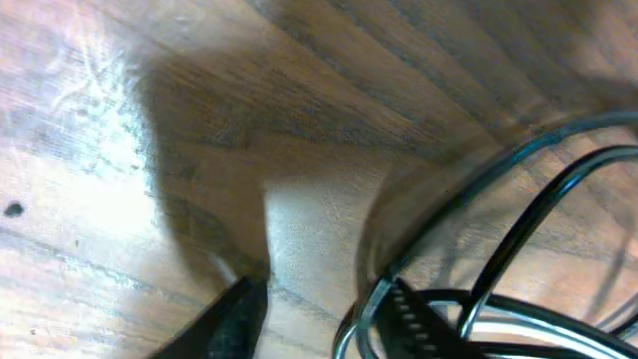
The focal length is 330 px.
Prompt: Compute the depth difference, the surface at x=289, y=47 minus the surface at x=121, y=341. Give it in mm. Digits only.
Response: -35

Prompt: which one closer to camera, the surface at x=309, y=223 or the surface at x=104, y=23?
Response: surface at x=104, y=23

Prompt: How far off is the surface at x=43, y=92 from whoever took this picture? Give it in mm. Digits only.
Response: 66

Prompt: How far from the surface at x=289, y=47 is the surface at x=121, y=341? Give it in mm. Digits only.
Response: 103

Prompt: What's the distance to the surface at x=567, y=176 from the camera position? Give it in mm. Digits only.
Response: 94

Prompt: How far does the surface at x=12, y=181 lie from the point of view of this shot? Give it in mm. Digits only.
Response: 74

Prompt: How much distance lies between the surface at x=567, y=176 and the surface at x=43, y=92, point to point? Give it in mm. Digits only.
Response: 132

